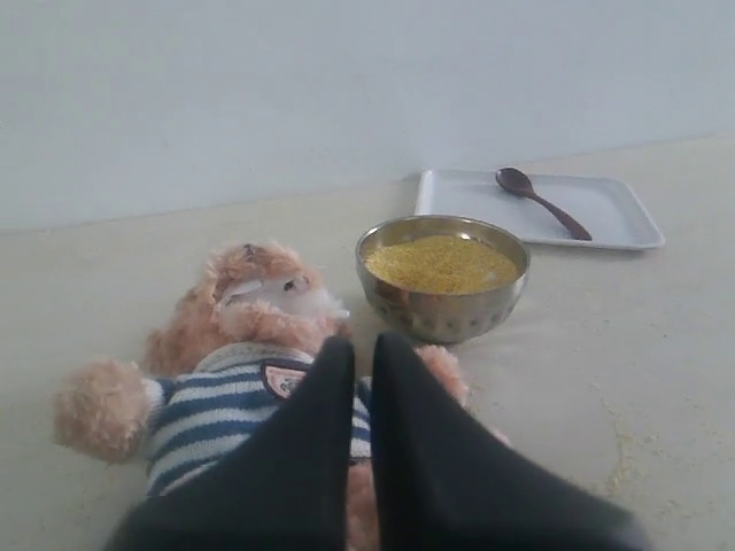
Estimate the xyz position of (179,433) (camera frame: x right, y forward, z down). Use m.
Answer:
(-0.085, 0.262, 0.084)

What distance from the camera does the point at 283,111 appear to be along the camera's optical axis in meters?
0.67

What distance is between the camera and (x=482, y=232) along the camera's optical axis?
1.631ft

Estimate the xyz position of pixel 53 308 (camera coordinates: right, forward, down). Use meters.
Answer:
(-0.271, 0.496, 0.051)

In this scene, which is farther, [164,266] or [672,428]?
[164,266]

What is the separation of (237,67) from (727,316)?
0.54 m

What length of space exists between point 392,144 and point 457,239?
0.871 feet

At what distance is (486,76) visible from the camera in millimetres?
731

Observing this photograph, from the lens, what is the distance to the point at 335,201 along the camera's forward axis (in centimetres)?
70.5

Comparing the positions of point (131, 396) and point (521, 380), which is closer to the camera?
point (131, 396)

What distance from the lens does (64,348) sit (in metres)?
0.45

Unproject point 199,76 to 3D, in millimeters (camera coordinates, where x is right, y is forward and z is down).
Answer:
(-180, 618, -189)

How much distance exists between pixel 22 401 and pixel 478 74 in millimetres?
603

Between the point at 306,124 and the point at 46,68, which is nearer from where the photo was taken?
the point at 46,68

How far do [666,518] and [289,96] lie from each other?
0.54 metres

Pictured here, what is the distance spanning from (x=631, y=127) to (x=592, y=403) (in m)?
0.59

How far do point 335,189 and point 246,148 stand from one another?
0.421 feet

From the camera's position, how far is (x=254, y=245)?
360 millimetres

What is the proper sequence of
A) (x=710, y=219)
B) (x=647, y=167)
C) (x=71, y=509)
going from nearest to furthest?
(x=71, y=509)
(x=710, y=219)
(x=647, y=167)

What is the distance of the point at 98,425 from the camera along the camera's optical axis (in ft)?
0.80

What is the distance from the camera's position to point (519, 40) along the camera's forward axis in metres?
0.72

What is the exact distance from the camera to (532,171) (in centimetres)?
79.1

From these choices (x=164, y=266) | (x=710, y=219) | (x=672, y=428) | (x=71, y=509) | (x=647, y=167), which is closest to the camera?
(x=71, y=509)
